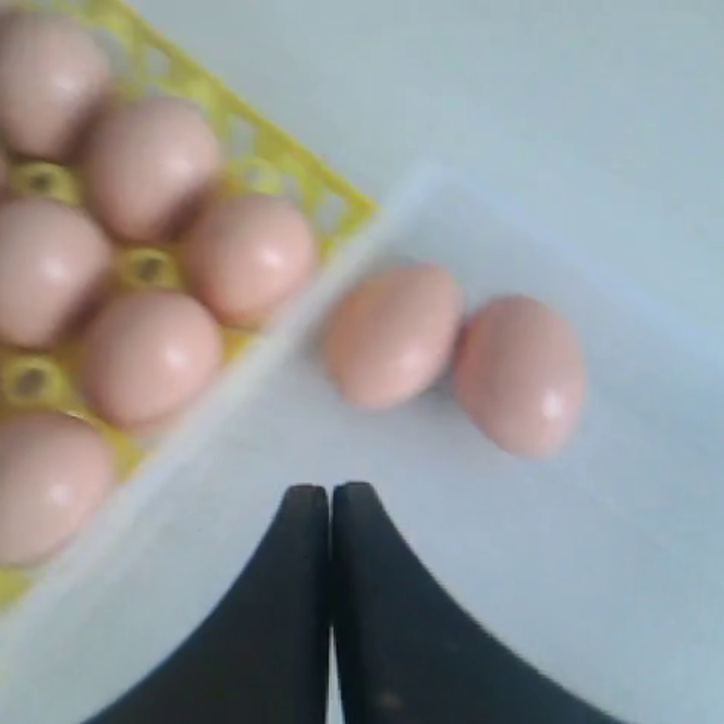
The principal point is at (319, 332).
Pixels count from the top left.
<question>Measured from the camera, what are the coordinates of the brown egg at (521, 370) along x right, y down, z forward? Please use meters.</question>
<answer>(0.066, 0.012, 0.242)</answer>
